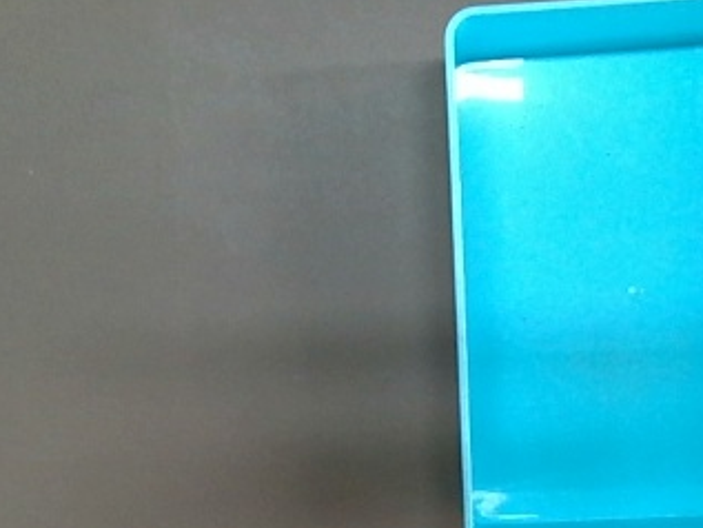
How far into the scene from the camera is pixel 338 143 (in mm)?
544

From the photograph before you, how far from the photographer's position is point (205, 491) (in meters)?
0.563

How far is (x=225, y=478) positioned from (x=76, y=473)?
0.337ft

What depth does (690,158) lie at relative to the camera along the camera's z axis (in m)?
0.536

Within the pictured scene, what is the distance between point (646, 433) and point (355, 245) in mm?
222

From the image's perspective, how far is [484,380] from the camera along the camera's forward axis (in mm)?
551

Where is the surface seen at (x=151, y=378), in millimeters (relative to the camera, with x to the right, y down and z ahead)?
(-132, 76, 559)

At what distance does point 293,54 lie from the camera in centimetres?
54.1

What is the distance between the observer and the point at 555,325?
0.547 m

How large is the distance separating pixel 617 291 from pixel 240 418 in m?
0.254

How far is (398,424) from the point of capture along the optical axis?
555 mm

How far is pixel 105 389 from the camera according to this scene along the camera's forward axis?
0.561m

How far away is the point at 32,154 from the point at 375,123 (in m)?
0.220

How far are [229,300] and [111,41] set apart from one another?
177mm

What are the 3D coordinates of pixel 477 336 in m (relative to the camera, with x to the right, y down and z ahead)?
(0.080, 0.047, 0.549)

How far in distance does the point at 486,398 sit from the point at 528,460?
0.050 m

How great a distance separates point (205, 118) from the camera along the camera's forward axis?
1.791ft

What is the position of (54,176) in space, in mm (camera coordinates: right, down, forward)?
(-191, -56, 552)
